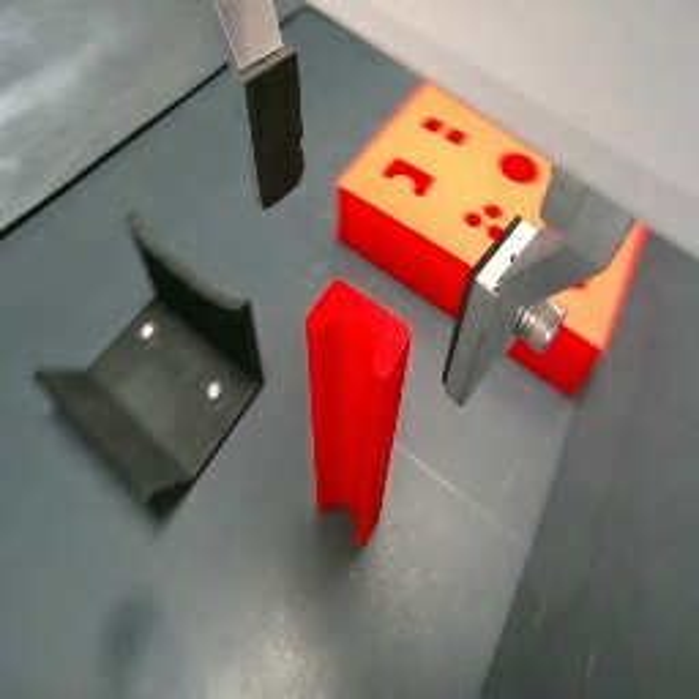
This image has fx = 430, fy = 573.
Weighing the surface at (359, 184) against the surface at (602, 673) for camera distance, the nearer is the surface at (602, 673).
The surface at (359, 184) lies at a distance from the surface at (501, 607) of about 0.266 m.
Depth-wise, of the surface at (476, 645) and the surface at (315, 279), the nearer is the surface at (476, 645).
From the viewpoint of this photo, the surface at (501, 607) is 0.265 m away.
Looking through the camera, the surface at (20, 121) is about 0.417 m away.
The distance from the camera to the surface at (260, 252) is 0.403 m.
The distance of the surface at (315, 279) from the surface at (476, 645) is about 0.249 m.
